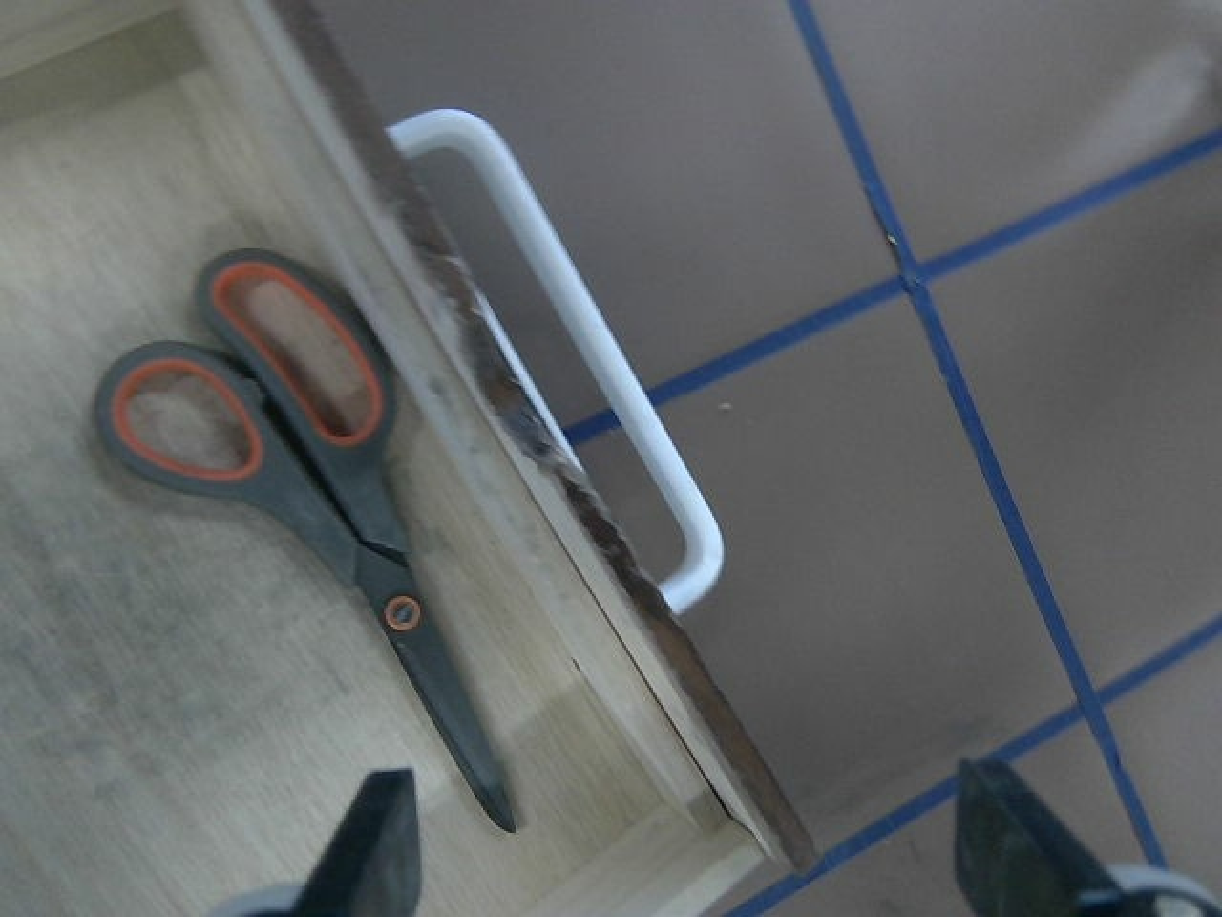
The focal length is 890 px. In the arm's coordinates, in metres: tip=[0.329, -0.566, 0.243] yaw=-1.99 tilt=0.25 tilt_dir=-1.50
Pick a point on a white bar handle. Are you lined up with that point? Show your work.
White bar handle: pixel (447, 128)
Going straight down, the gripper lands at: (566, 643)
Gap right in the image ≈ -0.037 m
Gap up in the image ≈ 0.154 m
Image right, in the arm's axes = (cos(yaw), sin(yaw)) = (cos(-1.99), sin(-1.99)) = (-0.407, -0.913)
Image up, in the arm's axes = (-sin(yaw), cos(yaw)) = (0.913, -0.407)
Move = gap right × image right + gap up × image up = -0.037 × (-0.407, -0.913) + 0.154 × (0.913, -0.407) = (0.156, -0.029) m
Target = tip + move = (0.329, -0.566) + (0.156, -0.029) = (0.485, -0.595) m
Length of the move = √(0.156² + (-0.029)²) = 0.159 m
Lined up (within 0.02 m)? 0.159 ≥ 0.02, so no
